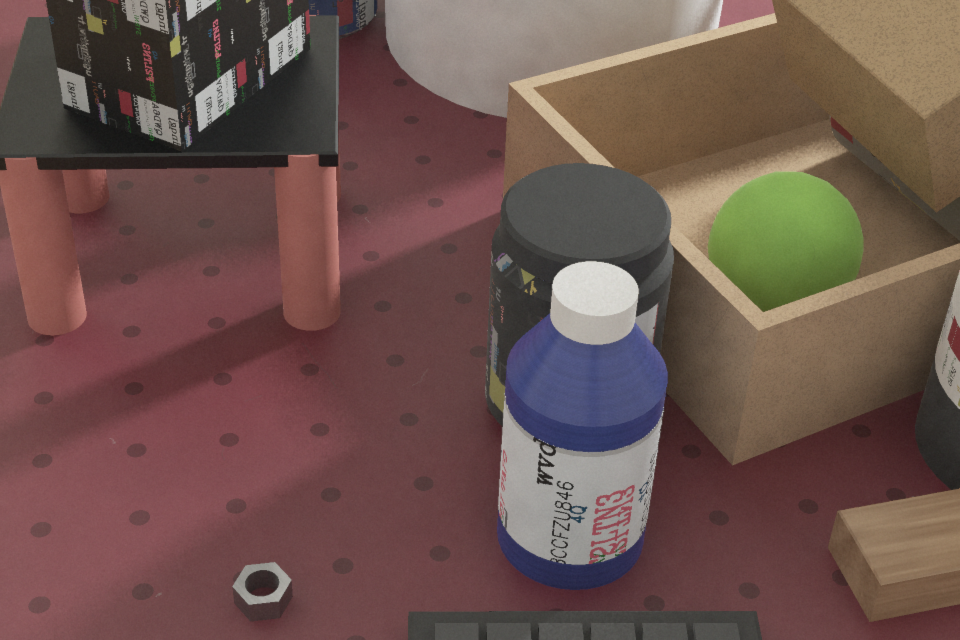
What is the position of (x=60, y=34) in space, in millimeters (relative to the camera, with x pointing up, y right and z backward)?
(118, -173, -648)

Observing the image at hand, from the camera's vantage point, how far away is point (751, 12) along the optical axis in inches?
37.60

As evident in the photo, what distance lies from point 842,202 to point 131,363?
32.3 cm

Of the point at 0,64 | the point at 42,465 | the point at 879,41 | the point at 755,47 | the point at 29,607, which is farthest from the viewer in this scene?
the point at 0,64

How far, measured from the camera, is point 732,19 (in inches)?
37.32

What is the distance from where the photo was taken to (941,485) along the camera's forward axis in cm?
65.6

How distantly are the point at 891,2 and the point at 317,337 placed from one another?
29.8 cm

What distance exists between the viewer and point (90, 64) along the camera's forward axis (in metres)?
0.65

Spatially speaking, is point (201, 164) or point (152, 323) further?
point (152, 323)

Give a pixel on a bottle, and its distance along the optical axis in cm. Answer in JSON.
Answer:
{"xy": [580, 434], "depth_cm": 55.2}

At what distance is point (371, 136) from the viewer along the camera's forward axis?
0.84 m

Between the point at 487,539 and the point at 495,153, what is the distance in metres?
0.27

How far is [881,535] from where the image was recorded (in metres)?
0.60

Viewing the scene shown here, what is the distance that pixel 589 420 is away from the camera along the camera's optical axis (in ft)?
1.80

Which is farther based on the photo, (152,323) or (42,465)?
(152,323)

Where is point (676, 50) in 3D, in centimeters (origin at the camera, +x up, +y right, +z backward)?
(13.3, 9.7, -77.3)

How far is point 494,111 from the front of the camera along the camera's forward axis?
85.8 centimetres

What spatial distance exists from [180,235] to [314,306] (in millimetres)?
100
